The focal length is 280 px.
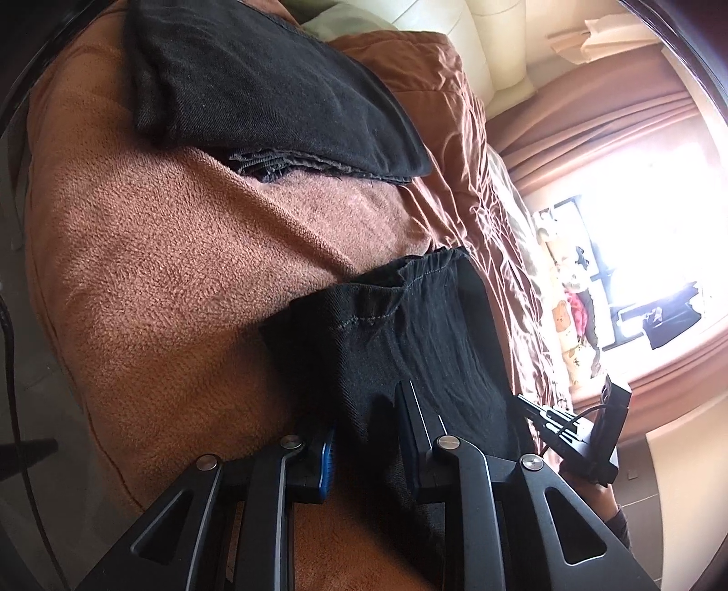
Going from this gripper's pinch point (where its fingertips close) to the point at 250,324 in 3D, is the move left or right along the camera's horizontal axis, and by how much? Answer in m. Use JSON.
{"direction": "left", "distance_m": 0.040}

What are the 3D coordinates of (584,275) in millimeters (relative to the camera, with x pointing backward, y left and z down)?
(-1457, -1469, -271)

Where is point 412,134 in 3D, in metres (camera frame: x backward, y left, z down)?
(-0.256, -0.050, -0.196)

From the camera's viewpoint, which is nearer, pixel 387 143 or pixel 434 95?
pixel 387 143

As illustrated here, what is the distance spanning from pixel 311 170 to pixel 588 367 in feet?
6.81

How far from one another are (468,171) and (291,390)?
0.49 metres

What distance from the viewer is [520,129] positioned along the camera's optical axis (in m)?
1.12

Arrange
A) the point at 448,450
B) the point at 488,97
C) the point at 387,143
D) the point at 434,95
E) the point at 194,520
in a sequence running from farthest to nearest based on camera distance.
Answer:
1. the point at 488,97
2. the point at 434,95
3. the point at 387,143
4. the point at 448,450
5. the point at 194,520

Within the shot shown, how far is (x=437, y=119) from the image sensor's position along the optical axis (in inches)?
13.58

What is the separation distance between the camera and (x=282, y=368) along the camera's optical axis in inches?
3.90

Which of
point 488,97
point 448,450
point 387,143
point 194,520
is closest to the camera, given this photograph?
point 194,520

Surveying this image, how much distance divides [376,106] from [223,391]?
28.8 centimetres

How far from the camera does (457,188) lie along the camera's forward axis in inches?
17.26

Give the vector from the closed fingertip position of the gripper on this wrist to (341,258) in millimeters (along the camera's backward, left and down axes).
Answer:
(-9, 12, -63)

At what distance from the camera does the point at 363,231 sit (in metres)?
0.19

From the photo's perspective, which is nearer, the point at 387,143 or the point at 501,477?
the point at 501,477

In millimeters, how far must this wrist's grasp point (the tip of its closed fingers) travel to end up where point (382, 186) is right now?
200

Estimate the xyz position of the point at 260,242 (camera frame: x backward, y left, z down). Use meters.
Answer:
(-0.108, 0.044, -0.031)

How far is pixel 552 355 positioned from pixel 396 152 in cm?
106.8

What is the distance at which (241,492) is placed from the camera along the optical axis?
0.06m

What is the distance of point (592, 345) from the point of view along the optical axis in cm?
151.2

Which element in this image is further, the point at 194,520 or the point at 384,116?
the point at 384,116

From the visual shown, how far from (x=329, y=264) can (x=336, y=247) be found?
0.02 metres

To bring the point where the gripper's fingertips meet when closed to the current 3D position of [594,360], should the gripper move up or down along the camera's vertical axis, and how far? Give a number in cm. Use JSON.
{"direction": "down", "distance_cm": 28.5}

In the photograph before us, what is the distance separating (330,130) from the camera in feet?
0.47

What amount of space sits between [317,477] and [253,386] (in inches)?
1.49

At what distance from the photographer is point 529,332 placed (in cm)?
60.5
